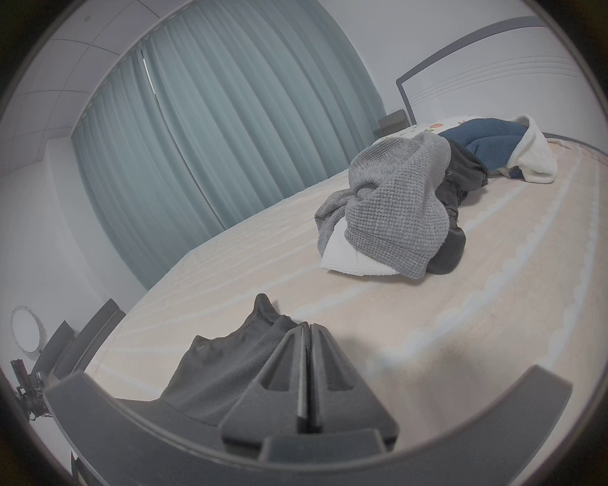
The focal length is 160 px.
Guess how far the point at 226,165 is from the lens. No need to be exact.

Approx. 119cm.

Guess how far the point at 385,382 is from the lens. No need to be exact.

Approx. 8cm.

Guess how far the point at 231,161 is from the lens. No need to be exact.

Approx. 118cm.

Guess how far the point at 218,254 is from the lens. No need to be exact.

Approx. 57cm.

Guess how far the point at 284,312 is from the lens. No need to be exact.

Approx. 18cm.

